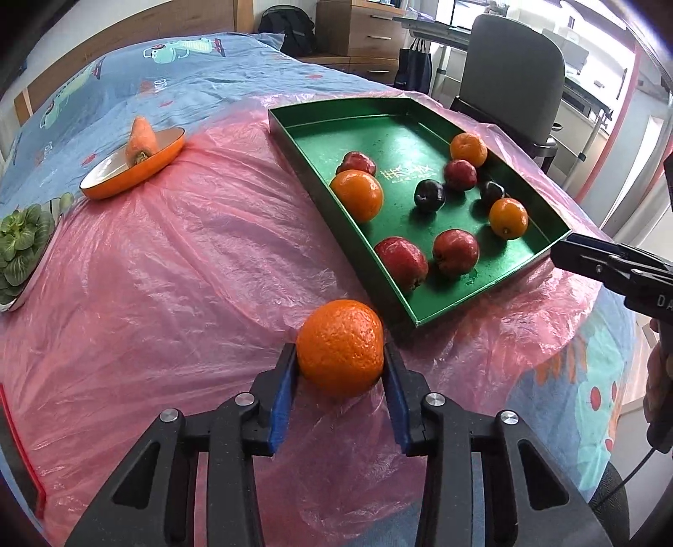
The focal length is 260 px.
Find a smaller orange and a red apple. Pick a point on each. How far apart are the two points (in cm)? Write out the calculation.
Smaller orange: pixel (358, 190), depth ≈ 17.0 cm
Red apple: pixel (403, 259), depth ≈ 14.5 cm
Gap across the image ≈ 5.5 cm
Depth gap = 17.0 − 14.5 = 2.5 cm
Straight-line distance = √(gap across the image² + depth gap²) = √(5.5² + 2.5²) = 6.0 cm
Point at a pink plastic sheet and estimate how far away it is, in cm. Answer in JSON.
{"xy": [173, 289], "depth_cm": 14.6}
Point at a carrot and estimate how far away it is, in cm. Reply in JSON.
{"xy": [143, 145], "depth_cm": 21.7}
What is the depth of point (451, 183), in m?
0.222
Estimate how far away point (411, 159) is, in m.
0.254
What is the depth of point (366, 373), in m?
0.102
